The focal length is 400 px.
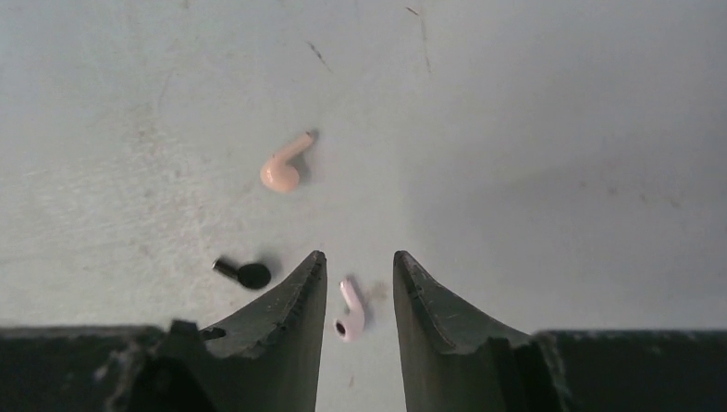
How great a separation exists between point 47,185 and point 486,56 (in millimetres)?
231

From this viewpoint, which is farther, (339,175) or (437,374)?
(339,175)

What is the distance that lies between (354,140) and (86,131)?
13.6cm

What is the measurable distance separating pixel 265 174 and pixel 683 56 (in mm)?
199

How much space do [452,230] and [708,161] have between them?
124 millimetres

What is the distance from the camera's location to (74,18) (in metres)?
0.188

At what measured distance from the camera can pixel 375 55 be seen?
186 millimetres

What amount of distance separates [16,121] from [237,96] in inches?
4.59

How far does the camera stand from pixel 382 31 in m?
0.184

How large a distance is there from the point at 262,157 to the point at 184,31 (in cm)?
6.9

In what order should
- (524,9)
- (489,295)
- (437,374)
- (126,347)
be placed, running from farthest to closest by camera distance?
(489,295) → (524,9) → (437,374) → (126,347)

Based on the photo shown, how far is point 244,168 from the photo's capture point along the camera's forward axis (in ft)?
0.653

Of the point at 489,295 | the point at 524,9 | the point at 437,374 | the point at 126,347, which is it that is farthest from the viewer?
the point at 489,295

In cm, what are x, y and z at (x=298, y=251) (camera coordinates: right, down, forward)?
(-3.4, 2.4, 20.7)

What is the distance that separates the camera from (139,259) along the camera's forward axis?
21.2 centimetres

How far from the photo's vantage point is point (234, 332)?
7.5 cm

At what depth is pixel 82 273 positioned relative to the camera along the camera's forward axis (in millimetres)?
215

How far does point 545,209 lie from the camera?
0.197 m

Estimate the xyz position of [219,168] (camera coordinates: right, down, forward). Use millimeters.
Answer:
(-72, -19, 200)

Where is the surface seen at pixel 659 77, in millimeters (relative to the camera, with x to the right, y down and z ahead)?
(135, -59, 183)

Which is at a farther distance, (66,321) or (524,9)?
(66,321)

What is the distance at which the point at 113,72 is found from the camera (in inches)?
7.58
